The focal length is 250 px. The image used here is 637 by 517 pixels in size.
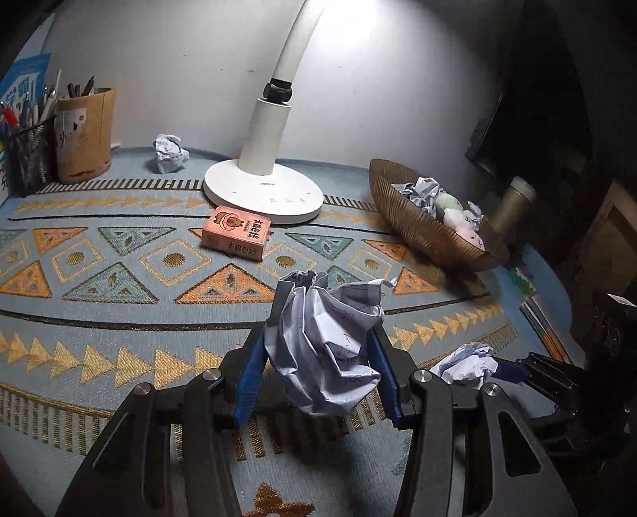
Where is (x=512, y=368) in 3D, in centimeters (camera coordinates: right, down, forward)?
(17.2, 9.0, 14.7)

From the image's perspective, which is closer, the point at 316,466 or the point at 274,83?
the point at 316,466

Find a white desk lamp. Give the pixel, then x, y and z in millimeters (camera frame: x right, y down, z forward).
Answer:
[263,187], at (-64, -96, 286)

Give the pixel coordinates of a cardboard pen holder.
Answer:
(84, 135)

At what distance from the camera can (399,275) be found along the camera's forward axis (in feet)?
0.89

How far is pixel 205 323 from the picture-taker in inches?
5.91

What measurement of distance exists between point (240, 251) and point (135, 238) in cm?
10.3

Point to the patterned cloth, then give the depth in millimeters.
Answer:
(120, 278), 144 millimeters

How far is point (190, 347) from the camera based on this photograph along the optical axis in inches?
5.27

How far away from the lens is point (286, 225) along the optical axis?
27.0 cm

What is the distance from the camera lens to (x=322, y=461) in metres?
0.11

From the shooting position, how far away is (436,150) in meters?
0.45

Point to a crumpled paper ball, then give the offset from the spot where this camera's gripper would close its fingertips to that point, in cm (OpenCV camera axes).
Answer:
[325, 346], offset (0.4, -0.5, -4.4)

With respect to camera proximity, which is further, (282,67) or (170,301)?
(282,67)

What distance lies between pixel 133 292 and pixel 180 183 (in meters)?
0.18

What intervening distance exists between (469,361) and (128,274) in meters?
0.27

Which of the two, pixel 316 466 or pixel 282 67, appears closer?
pixel 316 466

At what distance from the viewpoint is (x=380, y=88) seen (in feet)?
1.09

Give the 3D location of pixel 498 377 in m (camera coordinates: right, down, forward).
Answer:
(0.159, 0.097, 0.152)

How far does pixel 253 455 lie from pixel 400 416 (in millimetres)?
89

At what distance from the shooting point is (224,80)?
0.855 ft

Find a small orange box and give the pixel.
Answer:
(237, 235)

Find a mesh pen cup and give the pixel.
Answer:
(32,159)
